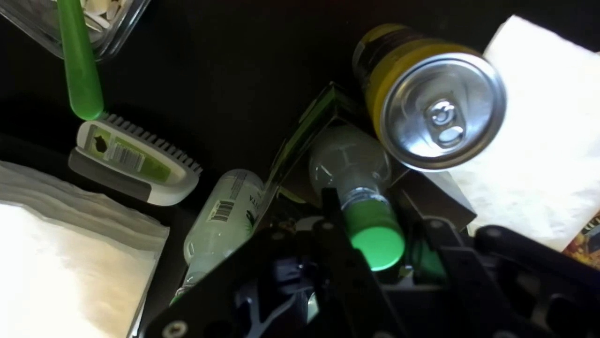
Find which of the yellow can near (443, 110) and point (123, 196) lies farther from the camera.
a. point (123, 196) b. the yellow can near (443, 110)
a.

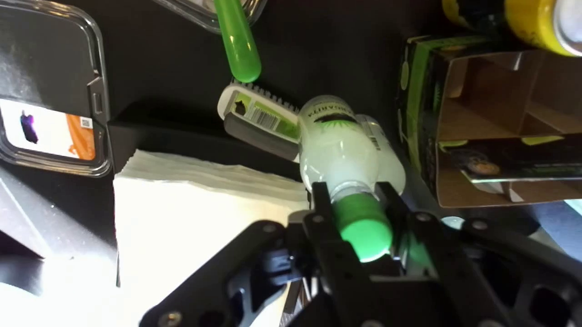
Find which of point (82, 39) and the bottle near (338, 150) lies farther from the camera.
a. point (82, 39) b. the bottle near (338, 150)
a.

